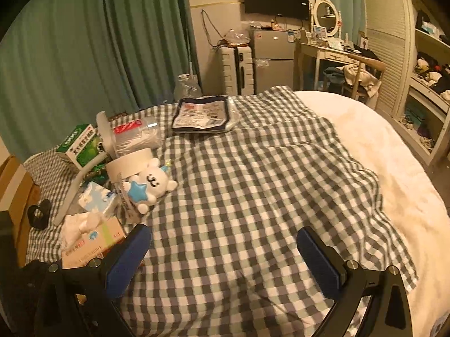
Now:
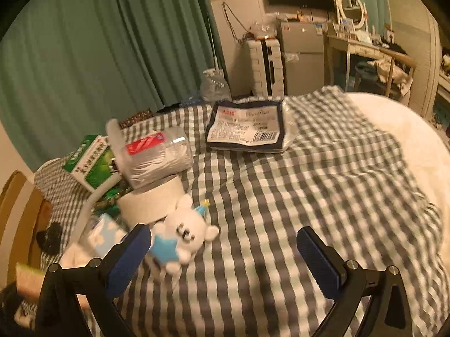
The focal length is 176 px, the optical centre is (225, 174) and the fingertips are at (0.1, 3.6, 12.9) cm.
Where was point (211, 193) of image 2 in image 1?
[173, 161]
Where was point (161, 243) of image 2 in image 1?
[135, 188]
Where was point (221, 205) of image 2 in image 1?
[180, 168]
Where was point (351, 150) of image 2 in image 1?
[284, 129]
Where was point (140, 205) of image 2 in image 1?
[122, 167]
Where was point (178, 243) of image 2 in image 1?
[147, 187]
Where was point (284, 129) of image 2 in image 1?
[229, 116]
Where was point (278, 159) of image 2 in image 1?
[222, 136]
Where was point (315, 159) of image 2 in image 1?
[251, 135]
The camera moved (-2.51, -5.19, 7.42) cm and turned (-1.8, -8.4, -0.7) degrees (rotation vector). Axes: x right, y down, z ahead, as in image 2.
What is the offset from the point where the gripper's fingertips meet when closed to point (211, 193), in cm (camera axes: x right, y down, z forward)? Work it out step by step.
Same point in image 1: (173, 161)
Lens distortion: small
With the camera's turn undone = (173, 161) rotated by (1.8, 8.4, 0.7) degrees = (200, 155)
Parallax in y = 155 - 193 = -38 px
Pixels from centre = 155 - 174 = -19 px
Depth = (focal length * move down - pixels from centre * move ahead) / parallax = (176 * (-5.19) - (-19) * 7.42) / (-38) = (-913.44 - (-140.98)) / (-38) = -772.46 / (-38) = 20.3 cm
Right of the camera = (x - centre x) * depth / focal length = (211 - 225) * 20.3 / 176 = -1.6 cm
Down from the camera = (y - centre y) * depth / focal length = (193 - 174) * 20.3 / 176 = 2.2 cm
Offset = (right, down, depth) - fingertips = (-1.6, 2.2, 20.3) - (0.1, 3.6, 12.9) = (-1.7, -1.4, 7.4) cm
Between the fingers? no
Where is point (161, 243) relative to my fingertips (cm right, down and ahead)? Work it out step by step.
Same point in image 1: (135, 188)
Lens distortion: too large to triangulate
Depth by eye ≈ 13.8 cm
Right of the camera ≈ -5.6 cm
Down from the camera ≈ 6.0 cm
Offset = (right, down, depth) - fingertips = (-5.6, 6.0, 13.8) - (0.1, 3.6, 12.9) = (-5.7, 2.4, 0.9) cm
Between the fingers? no
